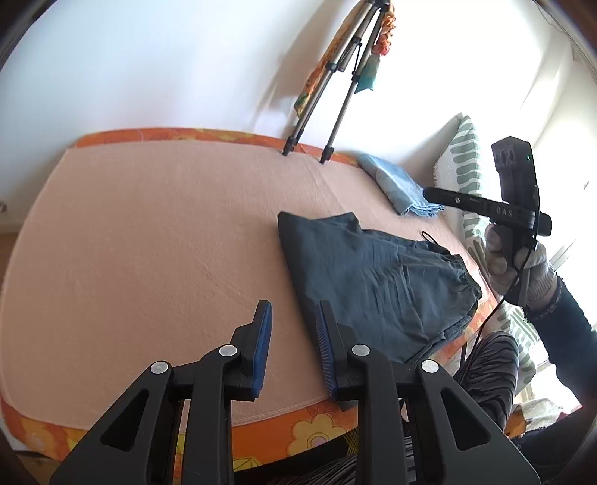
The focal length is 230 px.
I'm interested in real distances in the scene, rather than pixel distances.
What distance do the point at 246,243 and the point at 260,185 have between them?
13.9 cm

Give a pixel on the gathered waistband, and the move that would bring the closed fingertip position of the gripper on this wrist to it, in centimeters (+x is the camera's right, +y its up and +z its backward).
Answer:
(465, 283), offset (37.0, -4.2, -25.9)

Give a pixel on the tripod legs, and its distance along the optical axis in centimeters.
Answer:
(328, 151), 52.6 centimeters

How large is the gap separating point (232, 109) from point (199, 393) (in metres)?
0.563

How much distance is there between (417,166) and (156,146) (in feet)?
3.042

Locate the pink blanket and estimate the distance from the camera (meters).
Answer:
(157,238), 0.247 meters

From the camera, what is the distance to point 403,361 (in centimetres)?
24.5

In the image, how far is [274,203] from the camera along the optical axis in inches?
14.57

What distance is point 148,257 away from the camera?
22.8cm

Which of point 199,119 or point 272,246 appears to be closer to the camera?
point 272,246

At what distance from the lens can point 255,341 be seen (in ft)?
0.265

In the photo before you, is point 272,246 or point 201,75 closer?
point 272,246

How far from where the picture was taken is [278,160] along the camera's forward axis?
0.475m

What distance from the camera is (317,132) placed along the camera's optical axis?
591mm

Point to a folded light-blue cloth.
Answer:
(401, 186)

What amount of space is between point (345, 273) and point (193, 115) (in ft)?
1.570

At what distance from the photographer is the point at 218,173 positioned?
0.369 metres

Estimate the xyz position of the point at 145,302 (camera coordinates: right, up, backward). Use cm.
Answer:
(-15.4, -5.6, -19.6)

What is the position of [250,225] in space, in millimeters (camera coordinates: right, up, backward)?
(-62, 32, -320)

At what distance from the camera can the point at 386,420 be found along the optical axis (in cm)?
4.3

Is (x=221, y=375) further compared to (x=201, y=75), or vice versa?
(x=201, y=75)
